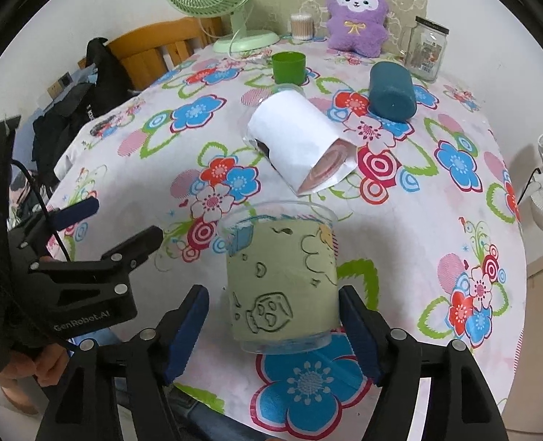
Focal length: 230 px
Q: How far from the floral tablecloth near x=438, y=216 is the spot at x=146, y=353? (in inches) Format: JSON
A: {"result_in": 9.6}
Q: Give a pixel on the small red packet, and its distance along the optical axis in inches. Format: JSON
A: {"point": null, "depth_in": null}
